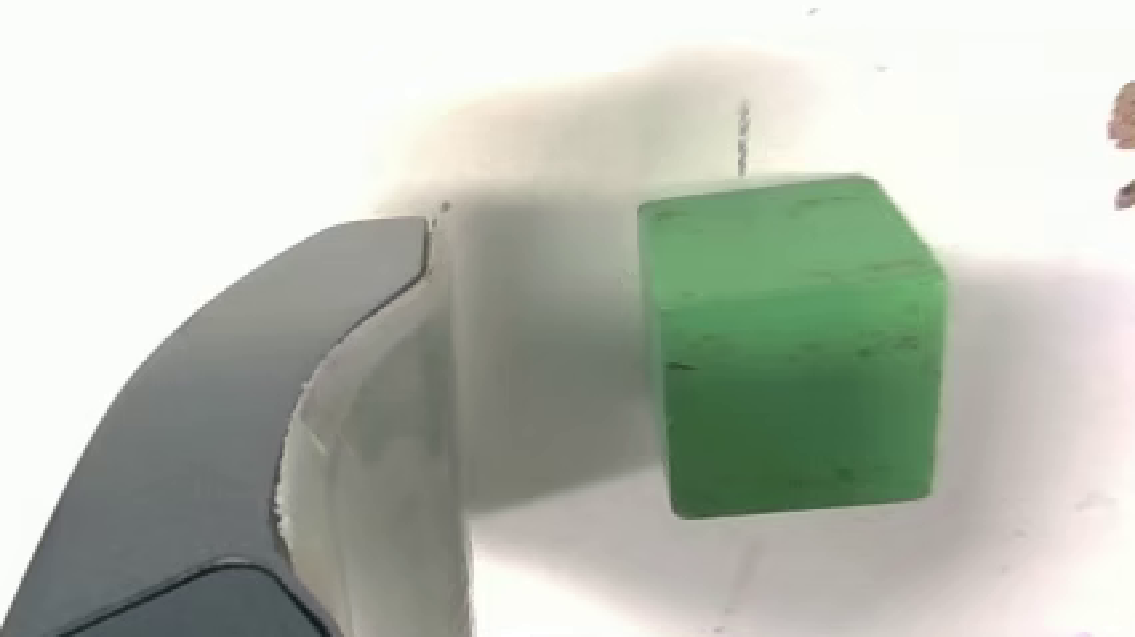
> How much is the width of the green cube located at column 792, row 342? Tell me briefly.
Something like 4.0 cm.
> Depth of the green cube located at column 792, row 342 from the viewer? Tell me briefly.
Approximately 14.8 cm.
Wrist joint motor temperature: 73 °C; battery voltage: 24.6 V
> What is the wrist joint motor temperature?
73 °C
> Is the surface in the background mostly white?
Yes, mostly white.
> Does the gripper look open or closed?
Open
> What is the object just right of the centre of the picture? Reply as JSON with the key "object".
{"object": "green cube"}
